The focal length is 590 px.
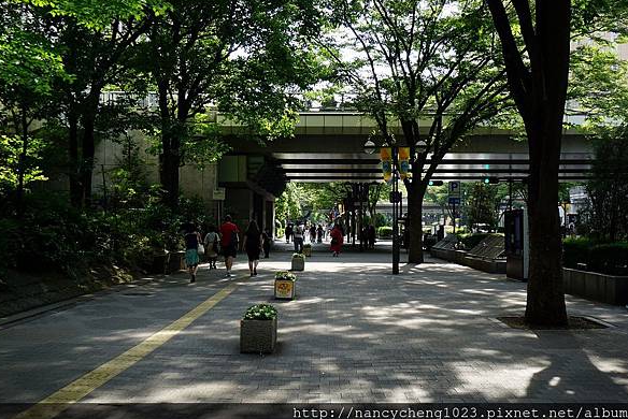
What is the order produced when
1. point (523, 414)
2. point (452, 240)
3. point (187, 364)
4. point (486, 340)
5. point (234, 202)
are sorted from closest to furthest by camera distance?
1. point (523, 414)
2. point (187, 364)
3. point (486, 340)
4. point (452, 240)
5. point (234, 202)

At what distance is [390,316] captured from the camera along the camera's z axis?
9.93 metres

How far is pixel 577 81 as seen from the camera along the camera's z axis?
70.2 feet

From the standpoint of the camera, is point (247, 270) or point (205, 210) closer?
point (247, 270)

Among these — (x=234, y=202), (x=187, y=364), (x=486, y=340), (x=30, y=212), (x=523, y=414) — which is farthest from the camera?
(x=234, y=202)

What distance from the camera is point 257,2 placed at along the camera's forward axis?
17.0 m

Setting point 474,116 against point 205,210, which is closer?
point 474,116

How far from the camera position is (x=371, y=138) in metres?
30.0

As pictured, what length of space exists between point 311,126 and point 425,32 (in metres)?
9.71

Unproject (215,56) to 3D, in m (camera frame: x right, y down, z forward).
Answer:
(-3.23, -5.03, 19.48)

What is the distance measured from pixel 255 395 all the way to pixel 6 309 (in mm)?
6342

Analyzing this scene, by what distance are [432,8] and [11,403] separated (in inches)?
771

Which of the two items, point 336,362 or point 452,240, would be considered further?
point 452,240

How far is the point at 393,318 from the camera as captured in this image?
9710mm

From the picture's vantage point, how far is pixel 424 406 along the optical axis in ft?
16.5

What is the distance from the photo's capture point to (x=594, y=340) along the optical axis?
7.97m

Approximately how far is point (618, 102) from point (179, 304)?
1756cm

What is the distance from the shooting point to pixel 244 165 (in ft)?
106

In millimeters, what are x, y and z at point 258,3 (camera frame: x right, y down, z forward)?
(-1587, -5901, 16997)

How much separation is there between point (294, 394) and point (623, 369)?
3623 millimetres

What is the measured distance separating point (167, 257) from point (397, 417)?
14.4 m

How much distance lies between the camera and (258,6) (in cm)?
1695

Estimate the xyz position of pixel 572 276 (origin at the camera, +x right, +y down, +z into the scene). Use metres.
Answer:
(5.84, 1.52, 13.43)
